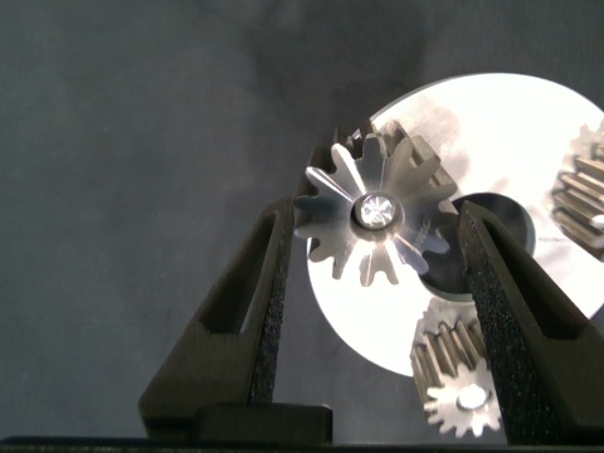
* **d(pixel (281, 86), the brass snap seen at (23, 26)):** not visible
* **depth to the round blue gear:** no round blue gear in this image
